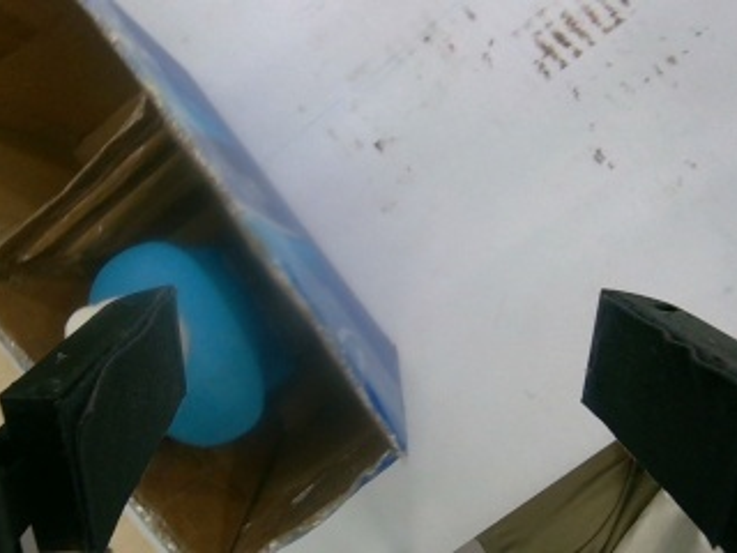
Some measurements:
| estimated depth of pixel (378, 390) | 19 centimetres |
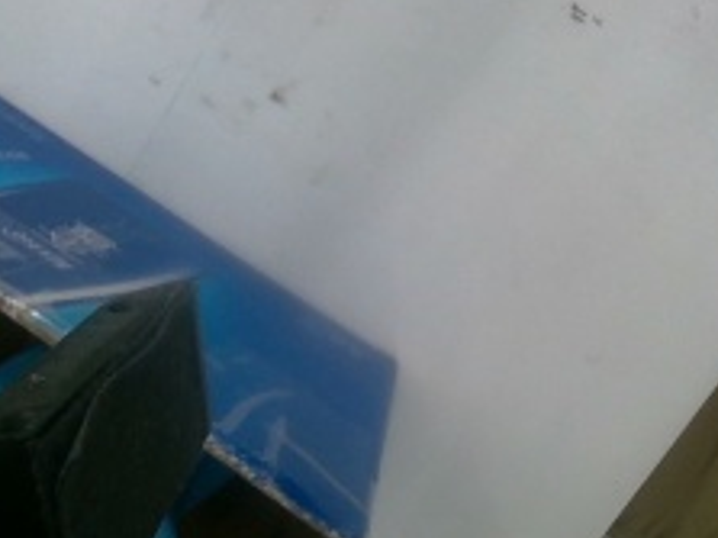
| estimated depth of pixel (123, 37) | 33 centimetres |
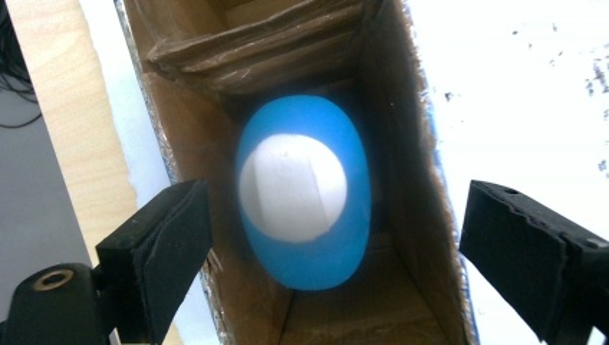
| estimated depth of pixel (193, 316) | 31 centimetres |
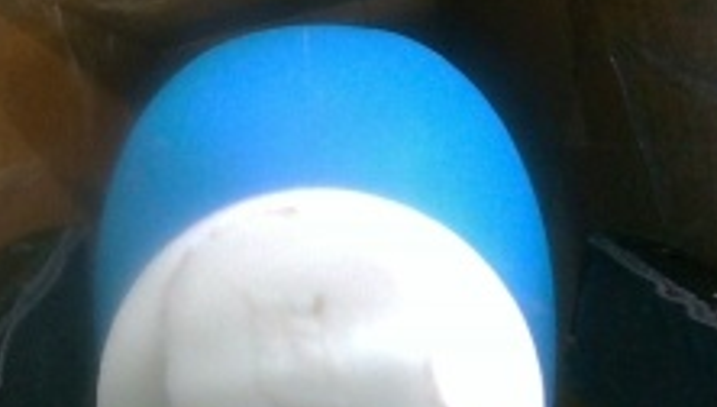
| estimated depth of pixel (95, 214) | 13 centimetres |
